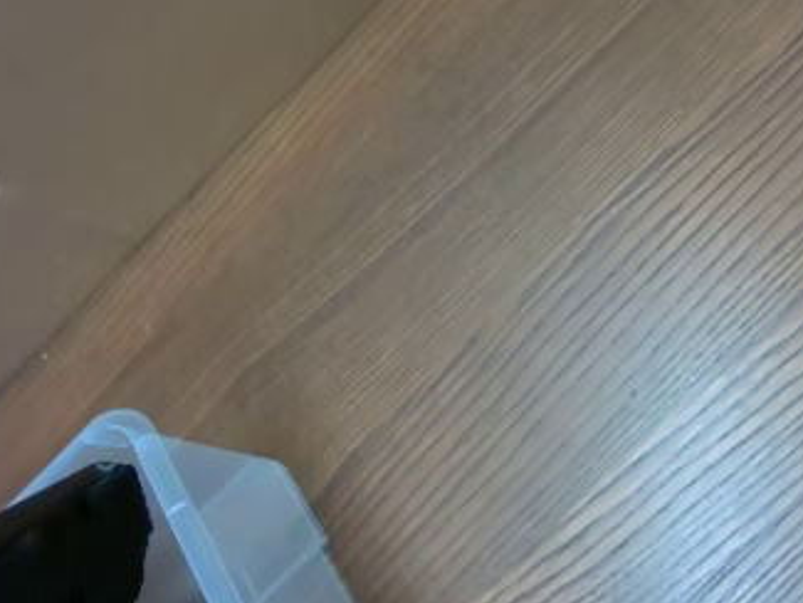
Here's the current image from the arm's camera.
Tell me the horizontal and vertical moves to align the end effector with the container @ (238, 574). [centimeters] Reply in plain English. The alignment correction needed for the container @ (238, 574) in the gripper's frame is 13.4 cm left and 24.5 cm down.
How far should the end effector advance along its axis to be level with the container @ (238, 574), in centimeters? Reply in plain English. The approach depth from the fingertips to the container @ (238, 574) is about 20.5 cm.
